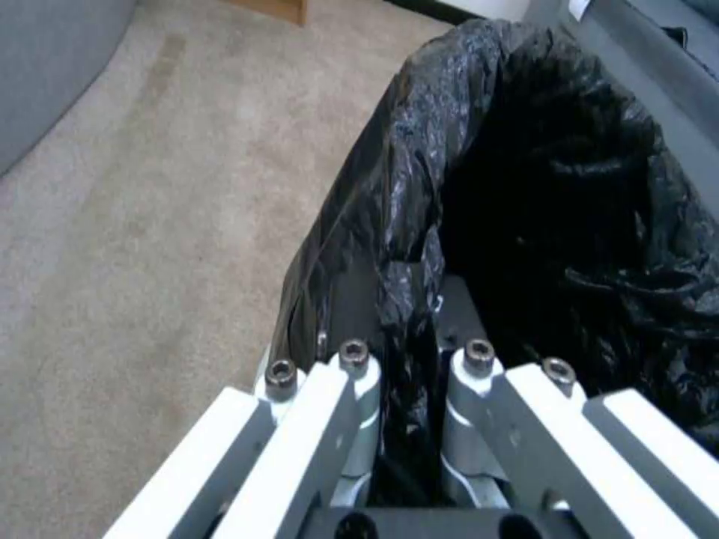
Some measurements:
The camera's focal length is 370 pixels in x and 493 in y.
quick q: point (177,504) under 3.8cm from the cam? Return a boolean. false
